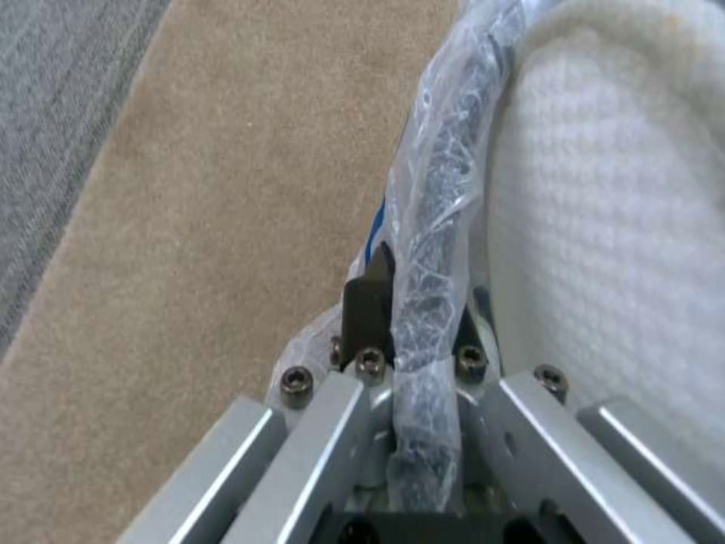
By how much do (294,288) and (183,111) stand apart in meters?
0.22

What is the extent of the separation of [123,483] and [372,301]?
314mm

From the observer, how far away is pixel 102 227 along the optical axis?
378mm

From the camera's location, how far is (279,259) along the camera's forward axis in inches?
15.34

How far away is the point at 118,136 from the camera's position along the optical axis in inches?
16.27

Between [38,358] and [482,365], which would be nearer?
[482,365]

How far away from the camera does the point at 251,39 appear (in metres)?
0.48

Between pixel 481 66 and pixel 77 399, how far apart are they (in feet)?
1.28

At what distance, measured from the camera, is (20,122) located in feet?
1.36

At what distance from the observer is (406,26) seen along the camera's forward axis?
514mm

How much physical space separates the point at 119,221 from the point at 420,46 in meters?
0.41

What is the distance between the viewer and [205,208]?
398 mm

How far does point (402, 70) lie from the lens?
0.49m

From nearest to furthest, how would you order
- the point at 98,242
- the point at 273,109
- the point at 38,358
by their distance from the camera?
the point at 38,358 < the point at 98,242 < the point at 273,109

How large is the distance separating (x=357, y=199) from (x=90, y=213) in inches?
11.24

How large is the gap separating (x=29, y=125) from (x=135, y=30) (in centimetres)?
15.1

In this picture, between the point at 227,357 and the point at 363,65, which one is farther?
the point at 363,65

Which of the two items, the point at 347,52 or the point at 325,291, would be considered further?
the point at 347,52

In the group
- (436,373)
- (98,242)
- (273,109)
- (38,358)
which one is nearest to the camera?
(436,373)

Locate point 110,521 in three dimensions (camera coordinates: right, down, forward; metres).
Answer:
(-0.212, 0.156, 0.302)

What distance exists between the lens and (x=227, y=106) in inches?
17.36

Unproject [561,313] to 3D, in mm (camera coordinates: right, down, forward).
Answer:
(68, 10, 125)

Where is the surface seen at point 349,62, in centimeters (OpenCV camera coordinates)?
(-1.8, -21.1, 48.3)
